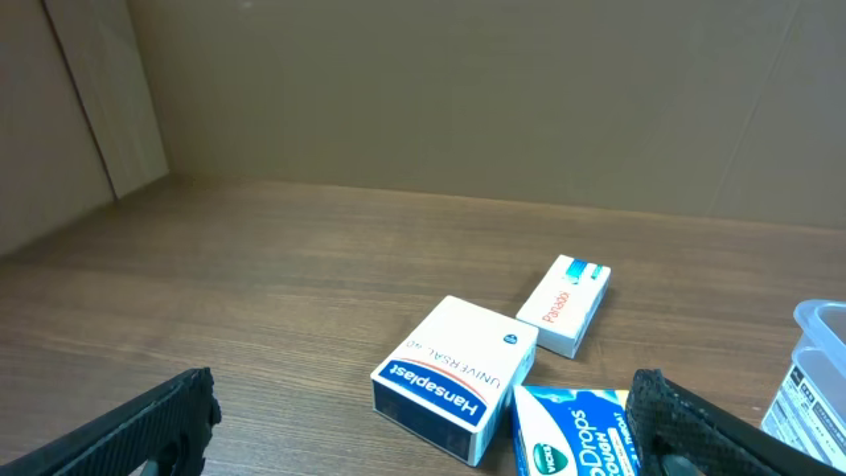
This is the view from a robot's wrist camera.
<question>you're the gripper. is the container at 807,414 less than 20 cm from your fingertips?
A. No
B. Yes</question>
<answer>A.</answer>
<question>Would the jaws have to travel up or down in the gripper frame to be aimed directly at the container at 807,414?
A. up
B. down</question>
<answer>B.</answer>
